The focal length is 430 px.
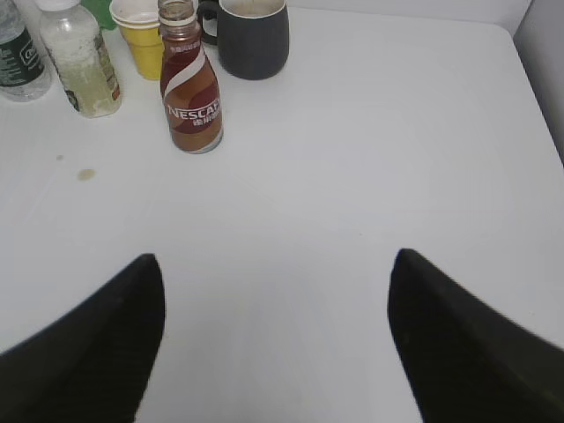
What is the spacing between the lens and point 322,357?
1.108 ft

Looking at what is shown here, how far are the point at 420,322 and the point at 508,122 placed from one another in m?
0.480

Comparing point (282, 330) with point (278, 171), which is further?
point (278, 171)

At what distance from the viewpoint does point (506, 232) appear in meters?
0.412

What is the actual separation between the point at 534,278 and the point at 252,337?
25.2cm

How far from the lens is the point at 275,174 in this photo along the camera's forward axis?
44.6 centimetres

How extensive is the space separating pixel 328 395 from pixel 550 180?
321 mm

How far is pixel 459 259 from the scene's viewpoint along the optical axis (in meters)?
0.393

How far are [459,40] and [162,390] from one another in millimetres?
561

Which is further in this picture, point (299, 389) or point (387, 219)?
point (387, 219)

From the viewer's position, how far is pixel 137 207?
16.35 inches

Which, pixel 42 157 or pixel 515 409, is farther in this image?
pixel 42 157

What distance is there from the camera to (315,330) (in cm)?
35.0

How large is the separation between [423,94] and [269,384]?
37.8 centimetres

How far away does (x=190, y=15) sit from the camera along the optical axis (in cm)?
36.1

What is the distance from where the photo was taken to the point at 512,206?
0.430m

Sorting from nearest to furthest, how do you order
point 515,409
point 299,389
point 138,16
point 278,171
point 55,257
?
point 515,409, point 299,389, point 55,257, point 278,171, point 138,16

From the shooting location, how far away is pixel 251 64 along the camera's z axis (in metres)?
0.517

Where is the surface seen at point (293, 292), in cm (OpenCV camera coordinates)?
(0.9, 8.3, 36.9)

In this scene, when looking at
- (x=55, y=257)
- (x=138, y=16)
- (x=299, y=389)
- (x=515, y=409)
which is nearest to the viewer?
(x=515, y=409)

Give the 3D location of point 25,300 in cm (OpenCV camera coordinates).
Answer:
(-21.2, 8.6, 35.7)

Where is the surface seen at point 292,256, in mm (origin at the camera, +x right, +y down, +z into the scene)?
(7, 55, 389)

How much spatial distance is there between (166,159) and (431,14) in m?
0.444
